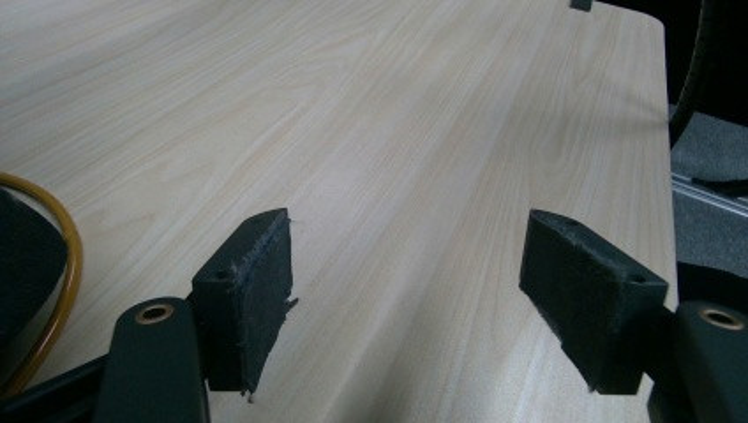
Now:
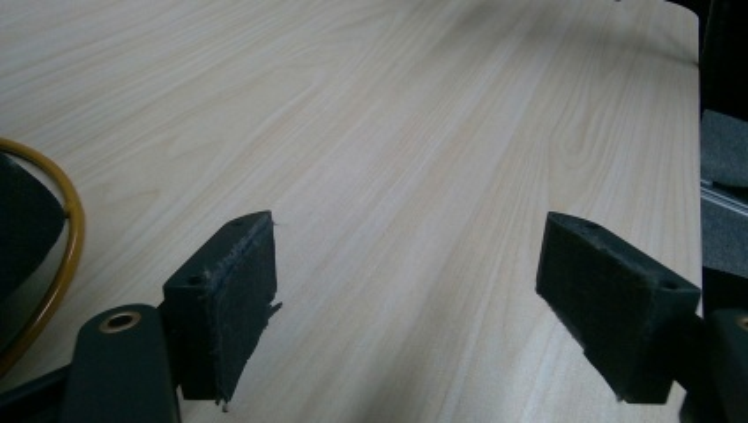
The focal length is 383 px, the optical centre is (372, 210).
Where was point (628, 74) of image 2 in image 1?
[600, 83]
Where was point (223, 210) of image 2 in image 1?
[217, 232]
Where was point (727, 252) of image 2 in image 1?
[710, 246]
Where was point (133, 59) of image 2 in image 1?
[122, 87]
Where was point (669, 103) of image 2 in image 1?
[639, 108]
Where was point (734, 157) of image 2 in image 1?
[710, 154]
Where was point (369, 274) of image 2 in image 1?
[362, 286]
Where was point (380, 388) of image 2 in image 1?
[377, 396]
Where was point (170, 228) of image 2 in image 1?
[166, 251]
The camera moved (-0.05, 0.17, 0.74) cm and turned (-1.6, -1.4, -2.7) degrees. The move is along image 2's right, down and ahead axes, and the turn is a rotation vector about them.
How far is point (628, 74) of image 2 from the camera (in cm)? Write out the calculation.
Match in image 1: (600, 83)
Lens distortion: small
Corrected for the turn = (600, 83) rotated by (1.6, 1.4, 2.7) degrees = (621, 80)
Shift in x = 621 − 628 = -7 px, too small to triangulate
Depth by eye ≈ 28.8 cm
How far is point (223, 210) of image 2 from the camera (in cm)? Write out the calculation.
Match in image 1: (217, 232)
Lens distortion: small
Corrected for the turn = (217, 232) rotated by (1.6, 1.4, 2.7) degrees = (227, 214)
Shift in x = 227 − 223 = 4 px, too small to triangulate
Depth by eye ≈ 17.2 cm
